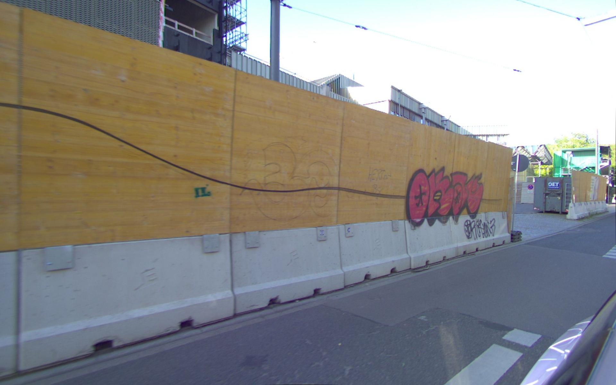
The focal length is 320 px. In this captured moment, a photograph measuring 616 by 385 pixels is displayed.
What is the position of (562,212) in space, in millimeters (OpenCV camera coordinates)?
(18709, 1638, 23033)

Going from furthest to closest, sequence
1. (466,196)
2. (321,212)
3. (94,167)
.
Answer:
(466,196) → (321,212) → (94,167)

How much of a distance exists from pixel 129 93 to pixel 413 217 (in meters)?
5.55

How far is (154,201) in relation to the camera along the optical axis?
354 cm

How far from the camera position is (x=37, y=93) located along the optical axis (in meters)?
2.81

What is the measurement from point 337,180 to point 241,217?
6.08ft

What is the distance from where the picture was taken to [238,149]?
413 centimetres

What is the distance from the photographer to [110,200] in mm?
3262

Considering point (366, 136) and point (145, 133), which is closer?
point (145, 133)

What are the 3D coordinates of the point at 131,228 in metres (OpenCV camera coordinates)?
(-1.83, 0.40, 3.38)

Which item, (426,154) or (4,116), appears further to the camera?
(426,154)

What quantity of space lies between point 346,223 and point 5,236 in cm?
430

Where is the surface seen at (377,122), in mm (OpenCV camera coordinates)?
(1365, -1190, 5887)

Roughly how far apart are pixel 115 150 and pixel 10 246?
1.16 metres

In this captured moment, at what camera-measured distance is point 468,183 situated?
850 centimetres

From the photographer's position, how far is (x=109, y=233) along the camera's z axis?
322 centimetres

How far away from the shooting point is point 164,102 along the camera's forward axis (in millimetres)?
3527

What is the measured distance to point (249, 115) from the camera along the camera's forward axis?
4.19 metres

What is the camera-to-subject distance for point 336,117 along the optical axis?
17.0 feet

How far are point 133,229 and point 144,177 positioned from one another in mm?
540

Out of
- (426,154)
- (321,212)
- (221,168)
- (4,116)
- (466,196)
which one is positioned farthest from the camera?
(466,196)

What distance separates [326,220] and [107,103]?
335cm

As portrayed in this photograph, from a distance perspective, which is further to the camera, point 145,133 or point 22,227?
point 145,133
